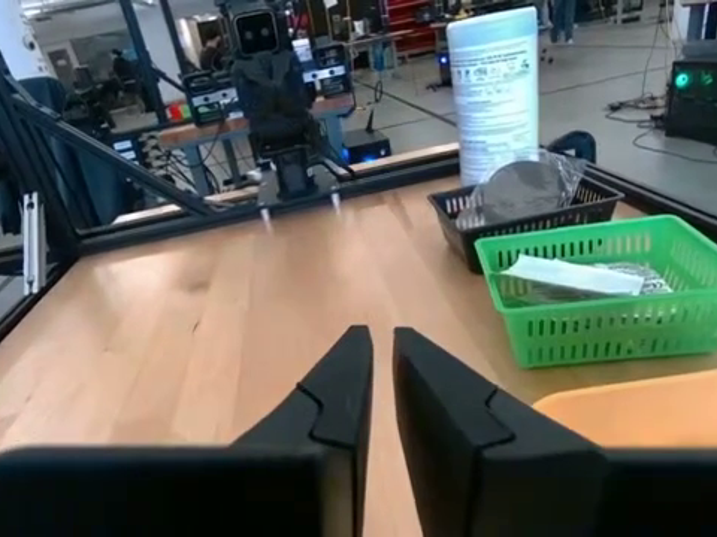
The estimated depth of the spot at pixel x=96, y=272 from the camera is 0.658 m.
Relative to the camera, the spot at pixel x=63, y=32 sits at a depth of 3.479 m.
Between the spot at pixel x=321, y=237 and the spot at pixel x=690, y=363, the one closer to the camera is the spot at pixel x=690, y=363.
